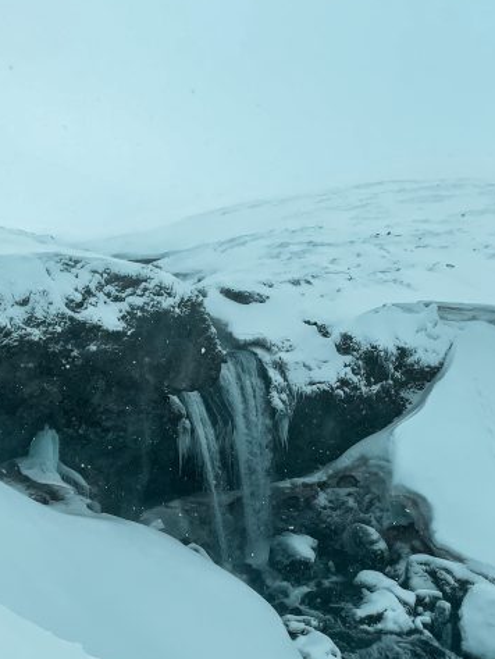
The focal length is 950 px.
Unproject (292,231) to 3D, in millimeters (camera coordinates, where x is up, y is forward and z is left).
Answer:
(2739, 27541, -1290)

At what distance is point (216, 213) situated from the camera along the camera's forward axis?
32.5 m

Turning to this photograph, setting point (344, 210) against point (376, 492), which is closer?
point (376, 492)

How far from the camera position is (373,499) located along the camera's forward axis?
14080 millimetres

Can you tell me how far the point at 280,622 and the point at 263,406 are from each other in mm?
3971

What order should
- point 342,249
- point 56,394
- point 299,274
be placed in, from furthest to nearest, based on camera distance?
point 342,249 → point 299,274 → point 56,394

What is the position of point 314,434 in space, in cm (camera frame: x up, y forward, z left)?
(-166, 1502, -107)

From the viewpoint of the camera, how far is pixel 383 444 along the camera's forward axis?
14655mm

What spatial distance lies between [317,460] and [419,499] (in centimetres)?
204

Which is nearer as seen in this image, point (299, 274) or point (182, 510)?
point (182, 510)

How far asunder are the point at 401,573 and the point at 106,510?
4602mm

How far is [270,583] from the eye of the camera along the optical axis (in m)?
14.2

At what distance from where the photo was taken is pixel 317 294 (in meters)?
17.0

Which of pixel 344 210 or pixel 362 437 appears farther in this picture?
pixel 344 210

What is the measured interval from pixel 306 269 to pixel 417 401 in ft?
23.5

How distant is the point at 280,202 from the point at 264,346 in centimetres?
1920

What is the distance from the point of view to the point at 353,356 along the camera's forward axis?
1545 cm

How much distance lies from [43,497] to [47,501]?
0.08m

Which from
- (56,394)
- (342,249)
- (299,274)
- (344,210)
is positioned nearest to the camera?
(56,394)

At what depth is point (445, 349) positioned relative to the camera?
52.8 feet

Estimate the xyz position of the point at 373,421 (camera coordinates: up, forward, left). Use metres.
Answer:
(-1.47, 15.17, -2.02)

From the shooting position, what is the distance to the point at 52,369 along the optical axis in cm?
1392

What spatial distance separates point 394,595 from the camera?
12640 millimetres
